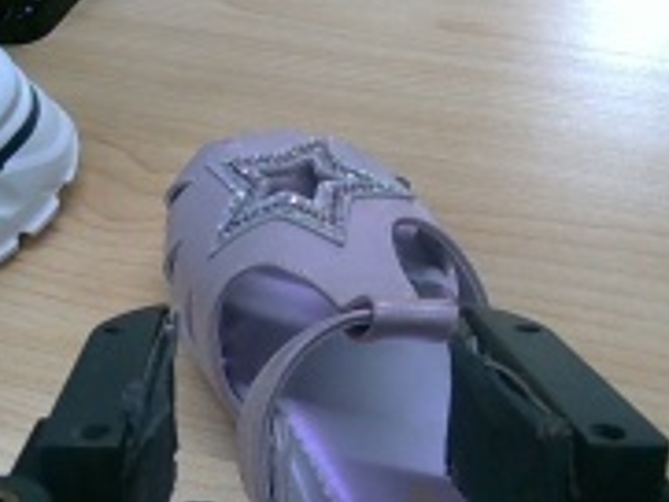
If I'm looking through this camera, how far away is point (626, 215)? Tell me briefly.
Roughly 9.7 in.
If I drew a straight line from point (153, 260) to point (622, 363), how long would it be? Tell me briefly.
I get 5.3 in.
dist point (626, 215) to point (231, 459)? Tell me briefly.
5.4 in
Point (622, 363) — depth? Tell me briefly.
I'd estimate 8.3 in.
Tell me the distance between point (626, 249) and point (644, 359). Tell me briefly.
About 1.5 in apart.
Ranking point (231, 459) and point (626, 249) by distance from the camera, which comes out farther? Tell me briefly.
Point (626, 249) sits farther back.
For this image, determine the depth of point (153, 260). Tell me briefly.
Depth: 9.5 in.
